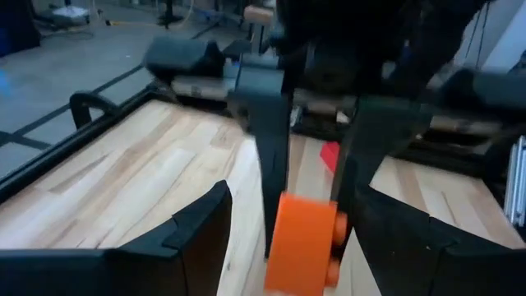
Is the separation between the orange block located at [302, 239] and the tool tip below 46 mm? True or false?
true
